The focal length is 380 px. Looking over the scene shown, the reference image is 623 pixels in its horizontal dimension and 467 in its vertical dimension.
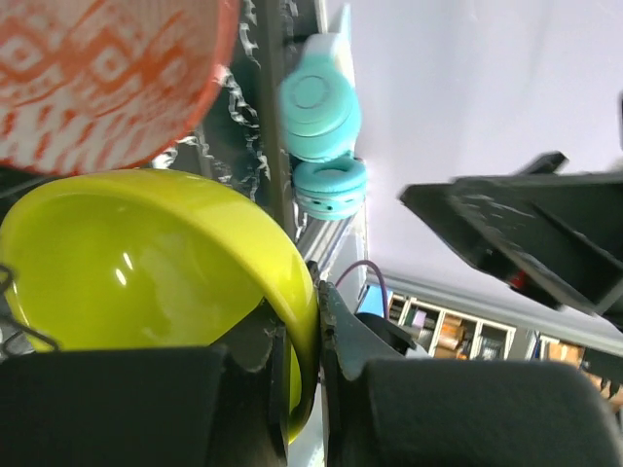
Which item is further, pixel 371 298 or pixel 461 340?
pixel 461 340

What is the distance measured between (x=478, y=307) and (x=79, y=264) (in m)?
0.773

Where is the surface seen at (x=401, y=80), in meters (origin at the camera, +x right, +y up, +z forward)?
(0.120, 0.213, 0.514)

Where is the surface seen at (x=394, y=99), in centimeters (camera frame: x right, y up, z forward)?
(11.6, 19.5, 53.7)

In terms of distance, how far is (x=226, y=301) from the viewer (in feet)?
0.503

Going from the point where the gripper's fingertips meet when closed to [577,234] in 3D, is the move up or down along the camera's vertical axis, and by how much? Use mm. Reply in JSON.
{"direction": "up", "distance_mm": 20}

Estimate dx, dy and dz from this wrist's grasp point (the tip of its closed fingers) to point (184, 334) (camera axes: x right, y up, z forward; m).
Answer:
(-0.052, -0.022, 0.011)

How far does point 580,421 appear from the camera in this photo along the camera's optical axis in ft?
0.099

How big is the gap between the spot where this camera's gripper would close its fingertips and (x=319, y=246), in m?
0.397

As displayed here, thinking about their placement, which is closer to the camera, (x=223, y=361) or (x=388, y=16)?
(x=223, y=361)

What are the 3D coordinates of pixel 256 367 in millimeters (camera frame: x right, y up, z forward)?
(-10, -22, 65)

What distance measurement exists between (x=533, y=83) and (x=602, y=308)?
0.382 m

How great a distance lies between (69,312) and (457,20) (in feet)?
1.577

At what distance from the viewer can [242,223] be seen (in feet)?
0.339

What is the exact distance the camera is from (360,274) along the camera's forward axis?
2.590 ft

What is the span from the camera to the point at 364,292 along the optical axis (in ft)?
2.783

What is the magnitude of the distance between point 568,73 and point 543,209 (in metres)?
0.358

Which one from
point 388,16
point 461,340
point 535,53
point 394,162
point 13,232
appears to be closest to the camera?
point 13,232

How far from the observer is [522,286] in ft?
0.769

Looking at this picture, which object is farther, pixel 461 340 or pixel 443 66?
pixel 461 340

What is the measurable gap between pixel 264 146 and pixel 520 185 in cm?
24.1

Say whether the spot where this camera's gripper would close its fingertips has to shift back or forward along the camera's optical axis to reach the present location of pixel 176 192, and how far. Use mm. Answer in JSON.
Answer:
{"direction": "back", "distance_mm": 51}

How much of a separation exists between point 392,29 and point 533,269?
0.402m

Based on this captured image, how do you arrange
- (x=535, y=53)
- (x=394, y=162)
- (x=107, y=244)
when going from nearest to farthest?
(x=107, y=244), (x=535, y=53), (x=394, y=162)

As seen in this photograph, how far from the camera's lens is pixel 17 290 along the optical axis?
12.5 centimetres

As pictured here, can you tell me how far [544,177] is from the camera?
17.5cm

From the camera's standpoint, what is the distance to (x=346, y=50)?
41.0 cm
